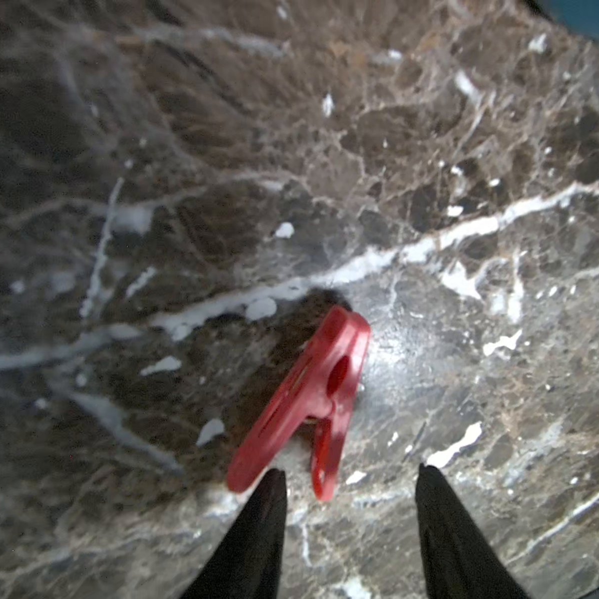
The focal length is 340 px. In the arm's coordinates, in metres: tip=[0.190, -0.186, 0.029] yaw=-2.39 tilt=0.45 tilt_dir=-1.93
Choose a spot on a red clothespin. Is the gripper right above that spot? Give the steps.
Red clothespin: at (317, 388)
Where the gripper would land: (339, 464)
Offset right in the picture ≈ -0.007 m
Offset up in the picture ≈ 0.027 m
Picture right, in the arm's axes = (cos(yaw), sin(yaw)) = (cos(-2.39), sin(-2.39)) = (-0.731, -0.683)
Picture up, in the arm's axes = (-sin(yaw), cos(yaw)) = (0.683, -0.731)
Move = offset right · picture right + offset up · picture up = -0.007 · (-0.731, -0.683) + 0.027 · (0.683, -0.731) = (0.024, -0.015) m
New position = tip + move = (0.190, -0.186) + (0.024, -0.015) = (0.214, -0.201) m
Distance to move = √(0.024² + (-0.015)²) = 0.028 m
Lined up (within 0.02 m)? 0.028 ≥ 0.02, so no
